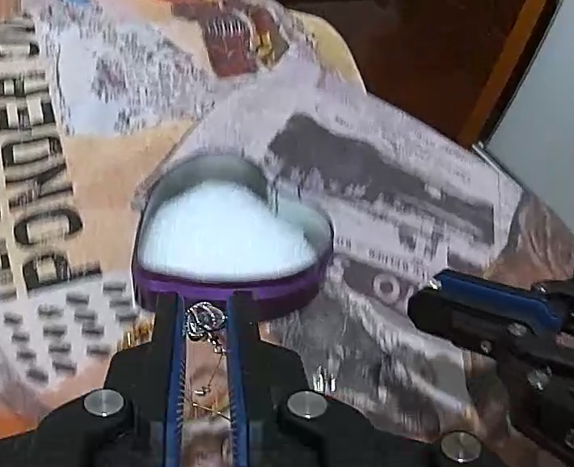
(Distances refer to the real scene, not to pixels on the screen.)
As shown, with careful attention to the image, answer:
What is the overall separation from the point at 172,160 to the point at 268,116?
0.088 m

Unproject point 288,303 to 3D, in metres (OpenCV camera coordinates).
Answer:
(0.001, 0.034, 0.244)

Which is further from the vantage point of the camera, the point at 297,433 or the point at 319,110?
the point at 319,110

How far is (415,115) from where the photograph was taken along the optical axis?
5.401 feet

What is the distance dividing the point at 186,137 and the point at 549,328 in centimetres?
25.6

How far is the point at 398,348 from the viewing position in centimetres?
25.0

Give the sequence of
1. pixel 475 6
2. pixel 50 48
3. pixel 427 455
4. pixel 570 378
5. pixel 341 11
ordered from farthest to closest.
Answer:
pixel 341 11 → pixel 475 6 → pixel 50 48 → pixel 570 378 → pixel 427 455

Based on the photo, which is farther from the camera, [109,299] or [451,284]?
[109,299]

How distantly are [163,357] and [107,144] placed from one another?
0.813 ft

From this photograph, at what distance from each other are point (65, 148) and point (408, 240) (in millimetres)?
223

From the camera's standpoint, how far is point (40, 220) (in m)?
0.260

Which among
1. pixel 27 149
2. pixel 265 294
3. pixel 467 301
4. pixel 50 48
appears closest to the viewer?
pixel 467 301

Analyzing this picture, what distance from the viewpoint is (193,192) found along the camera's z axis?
275 mm

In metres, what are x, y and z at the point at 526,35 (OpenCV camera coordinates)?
(0.619, -0.469, 1.073)

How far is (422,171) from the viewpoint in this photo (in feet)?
1.169

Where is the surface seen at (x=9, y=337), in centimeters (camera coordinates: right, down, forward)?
(-12.9, 5.2, 20.6)

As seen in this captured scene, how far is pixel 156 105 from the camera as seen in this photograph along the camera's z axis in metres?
0.359

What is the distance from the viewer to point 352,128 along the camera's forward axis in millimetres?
378

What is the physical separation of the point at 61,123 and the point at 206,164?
0.374 ft

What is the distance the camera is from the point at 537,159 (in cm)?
120.6

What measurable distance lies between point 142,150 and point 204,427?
18.6 centimetres

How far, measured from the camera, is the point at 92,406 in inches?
3.01

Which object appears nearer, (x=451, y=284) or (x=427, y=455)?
(x=427, y=455)
